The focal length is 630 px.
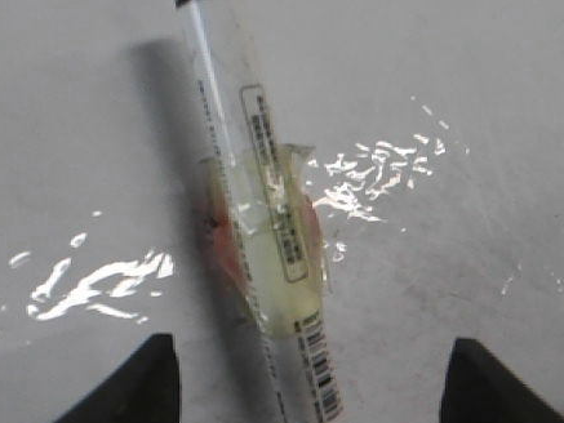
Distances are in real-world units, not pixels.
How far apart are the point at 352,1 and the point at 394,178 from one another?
0.054 m

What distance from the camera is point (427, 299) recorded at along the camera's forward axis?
194 millimetres

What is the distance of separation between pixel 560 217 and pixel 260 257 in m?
0.150

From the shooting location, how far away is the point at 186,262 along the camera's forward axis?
0.151m

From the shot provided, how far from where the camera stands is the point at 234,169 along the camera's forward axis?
131 mm

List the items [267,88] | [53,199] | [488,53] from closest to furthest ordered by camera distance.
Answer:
1. [53,199]
2. [267,88]
3. [488,53]

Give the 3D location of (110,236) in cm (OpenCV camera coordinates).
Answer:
(-3.8, 0.5, 14.3)

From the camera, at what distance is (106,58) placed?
0.480 feet

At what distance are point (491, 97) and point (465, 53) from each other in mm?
18

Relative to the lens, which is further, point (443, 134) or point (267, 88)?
point (443, 134)

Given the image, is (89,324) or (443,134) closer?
(89,324)

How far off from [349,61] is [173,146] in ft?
0.205

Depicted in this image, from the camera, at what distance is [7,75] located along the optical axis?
13.5 cm

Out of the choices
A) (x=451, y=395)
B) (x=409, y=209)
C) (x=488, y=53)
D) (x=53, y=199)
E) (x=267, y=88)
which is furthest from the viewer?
(x=488, y=53)

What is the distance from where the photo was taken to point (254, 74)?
133 millimetres

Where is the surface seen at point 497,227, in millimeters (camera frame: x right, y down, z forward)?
(74, 6, 215)

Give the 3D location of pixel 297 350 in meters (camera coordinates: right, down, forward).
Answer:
(0.003, 0.030, 0.138)

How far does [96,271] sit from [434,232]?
10.5 cm

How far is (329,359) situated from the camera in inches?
5.64

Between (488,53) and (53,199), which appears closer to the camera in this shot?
(53,199)

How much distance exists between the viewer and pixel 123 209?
0.474 ft

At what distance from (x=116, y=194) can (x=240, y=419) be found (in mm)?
61

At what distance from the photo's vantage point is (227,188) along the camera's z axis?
0.439 feet
